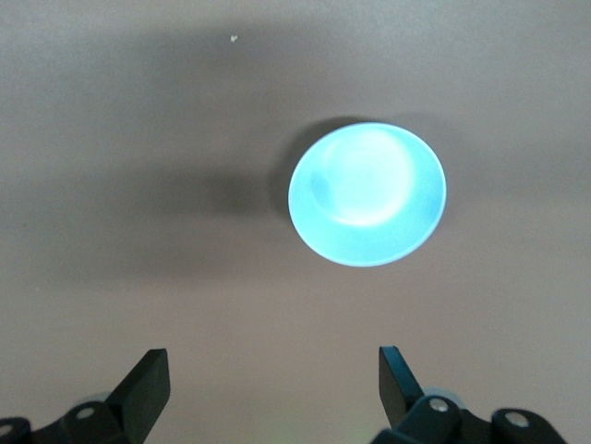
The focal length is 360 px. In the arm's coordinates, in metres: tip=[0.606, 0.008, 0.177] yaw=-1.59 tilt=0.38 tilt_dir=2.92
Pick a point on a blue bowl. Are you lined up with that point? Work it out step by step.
Blue bowl: at (367, 184)
Where the gripper would land: (295, 217)
Error right in the picture ≈ 0.061 m
Error up in the picture ≈ 0.014 m
Picture right, in the arm's axes = (cos(yaw), sin(yaw)) = (cos(-1.59), sin(-1.59)) = (-0.019, -1.000)
Picture up, in the arm's axes = (-sin(yaw), cos(yaw)) = (1.000, -0.019)
Move = error right × picture right + error up × picture up = 0.061 × (-0.019, -1.000) + 0.014 × (1.000, -0.019) = (0.013, -0.061) m
New position = tip + move = (0.606, 0.008) + (0.013, -0.061) = (0.619, -0.053) m
Distance to move = √(0.013² + (-0.061)²) = 0.062 m
Lined up (within 0.02 m)? 0.062 ≥ 0.02, so no
